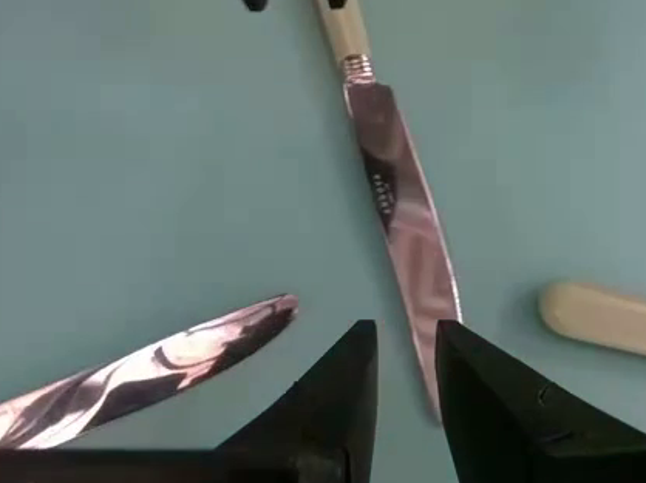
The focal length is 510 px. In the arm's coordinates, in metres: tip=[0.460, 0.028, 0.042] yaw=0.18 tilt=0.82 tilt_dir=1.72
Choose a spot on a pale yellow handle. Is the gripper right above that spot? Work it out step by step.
Pale yellow handle: at (594, 315)
Going straight down, the gripper lands at: (400, 388)
Error right in the image ~ 0.056 m
Error up in the image ~ 0.020 m
Image right, in the arm's axes = (cos(yaw), sin(yaw)) = (cos(0.18), sin(0.18)) = (0.984, 0.179)
Image up, in the arm's axes = (-sin(yaw), cos(yaw)) = (-0.179, 0.984)
Move = error right * image right + error up * image up = 0.056 * (0.984, 0.179) + 0.020 * (-0.179, 0.984) = (0.052, 0.030) m
Goal = tip + move = (0.460, 0.028) + (0.052, 0.030) = (0.512, 0.058) m
Distance to move = sqrt(0.052**2 + 0.030**2) = 0.060 m
Lined up (within 0.02 m)? 0.060 >= 0.02, so no
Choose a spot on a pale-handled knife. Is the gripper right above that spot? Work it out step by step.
Pale-handled knife: at (82, 401)
Going straight down, the gripper lands at: (400, 388)
Error right in the image ~ -0.084 m
Error up in the image ~ -0.005 m
Image right, in the arm's axes = (cos(yaw), sin(yaw)) = (cos(0.18), sin(0.18)) = (0.984, 0.179)
Image up, in the arm's axes = (-sin(yaw), cos(yaw)) = (-0.179, 0.984)
Move = error right * image right + error up * image up = -0.084 * (0.984, 0.179) + (-0.005) * (-0.179, 0.984) = (-0.082, -0.020) m
Goal = tip + move = (0.460, 0.028) + (-0.082, -0.020) = (0.378, 0.008) m
Distance to move = sqrt((-0.082)**2 + (-0.020)**2) = 0.084 m
Lined up (within 0.02 m)? 0.084 >= 0.02, so no
